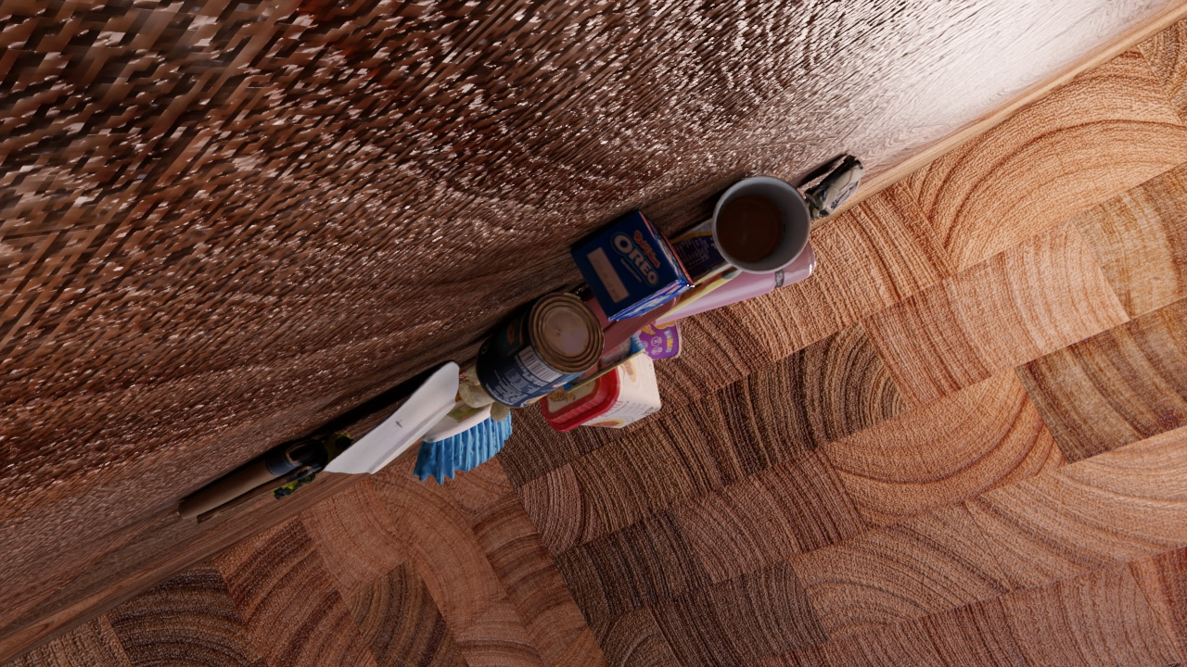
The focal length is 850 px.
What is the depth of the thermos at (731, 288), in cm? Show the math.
Opposite edges: (658, 326), (814, 257)
Real size parallel to the image plane ≈ 19.9 cm
Size in pixels = √((814 − 658)² + (326 − 257)²) = 171 px
Distance = focal length × real size ÷ size in pixels = 850 × 19.9 ÷ 171 = 98.9 cm
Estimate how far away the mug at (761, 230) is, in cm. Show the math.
Opposite edges: (711, 224), (811, 224)
Real size parallel to the image plane ≈ 8.7 cm
Size in pixels = 811 − 711 = 100 px
Distance = focal length × real size ÷ size in pixels = 850 × 8.7 ÷ 100 = 73.9 cm
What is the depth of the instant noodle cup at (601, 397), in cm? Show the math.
Opposite edges: (548, 424), (656, 375)
Real size parallel to the image plane ≈ 14.4 cm
Size in pixels = √((656 − 548)² + (424 − 375)²) = 119 px
Distance = focal length × real size ÷ size in pixels = 850 × 14.4 ÷ 119 = 102.9 cm
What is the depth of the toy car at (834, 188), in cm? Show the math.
Opposite edges: (809, 211), (862, 164)
Real size parallel to the image plane ≈ 8.3 cm
Size in pixels = √((862 − 809)² + (211 − 164)²) = 71 px
Distance = focal length × real size ÷ size in pixels = 850 × 8.3 ÷ 71 = 99.4 cm
